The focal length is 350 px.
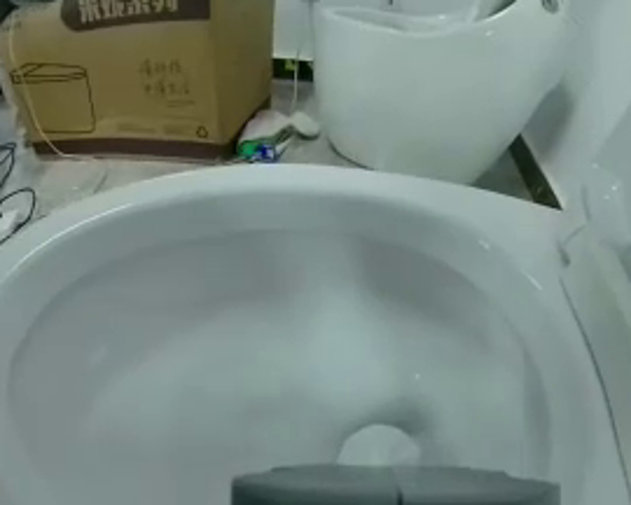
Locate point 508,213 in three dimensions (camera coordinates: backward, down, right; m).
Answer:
(-0.287, -0.041, 0.166)

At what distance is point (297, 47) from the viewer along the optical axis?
1614 millimetres

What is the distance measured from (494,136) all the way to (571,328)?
32.35 inches

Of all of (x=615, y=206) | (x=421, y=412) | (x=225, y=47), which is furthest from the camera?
(x=225, y=47)

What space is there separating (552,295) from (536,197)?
39.43 inches

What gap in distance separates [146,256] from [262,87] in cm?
113.8

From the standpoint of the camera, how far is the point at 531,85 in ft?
2.500

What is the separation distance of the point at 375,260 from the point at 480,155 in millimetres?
791

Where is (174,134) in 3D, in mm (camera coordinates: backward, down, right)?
(-1043, -346, -407)

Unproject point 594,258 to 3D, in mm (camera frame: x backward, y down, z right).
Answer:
(-199, -6, 189)

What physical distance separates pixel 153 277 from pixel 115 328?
0.161 feet

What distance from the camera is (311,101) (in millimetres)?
1459

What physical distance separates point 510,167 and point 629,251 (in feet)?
3.868

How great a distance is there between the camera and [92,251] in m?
0.250

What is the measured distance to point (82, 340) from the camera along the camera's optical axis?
243 mm

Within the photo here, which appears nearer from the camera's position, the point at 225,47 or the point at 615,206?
the point at 615,206

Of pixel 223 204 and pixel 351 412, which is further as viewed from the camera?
pixel 351 412

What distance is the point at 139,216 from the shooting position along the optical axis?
265mm

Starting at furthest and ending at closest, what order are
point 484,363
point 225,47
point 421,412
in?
point 225,47, point 421,412, point 484,363

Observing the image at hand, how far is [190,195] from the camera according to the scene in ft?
0.909

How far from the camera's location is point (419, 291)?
0.306m

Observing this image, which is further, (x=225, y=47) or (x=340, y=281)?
(x=225, y=47)

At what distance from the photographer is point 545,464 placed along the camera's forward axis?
0.167 metres
